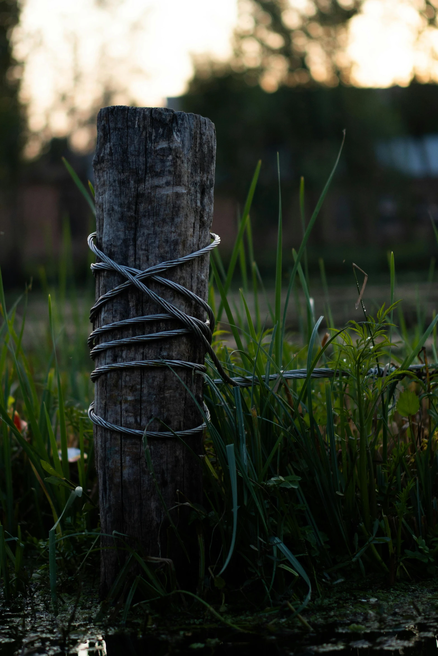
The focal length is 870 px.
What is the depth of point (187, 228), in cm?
94.3
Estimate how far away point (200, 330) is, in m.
0.942
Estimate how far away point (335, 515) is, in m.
0.962
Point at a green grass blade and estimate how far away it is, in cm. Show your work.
Location: (307, 237)
Edges: (281, 339), (344, 130)
Apparent span = √((344 - 281)² + (339 - 130)²) = 218 px
True span ≈ 25.0 cm
Distance = focal length × true span / apparent span = 870 × 25.0 / 218 = 99.8 cm
